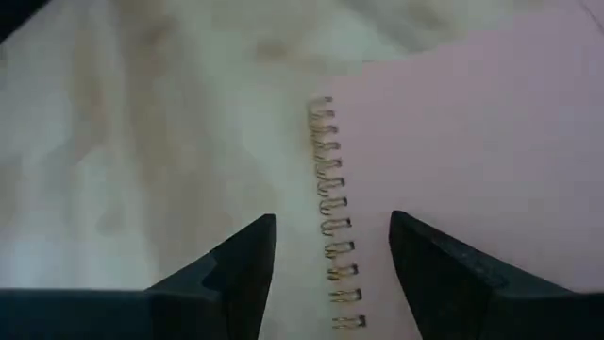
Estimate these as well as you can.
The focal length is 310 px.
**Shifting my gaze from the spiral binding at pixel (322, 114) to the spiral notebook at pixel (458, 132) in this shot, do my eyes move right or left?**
right

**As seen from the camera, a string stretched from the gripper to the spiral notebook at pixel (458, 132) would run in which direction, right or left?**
right

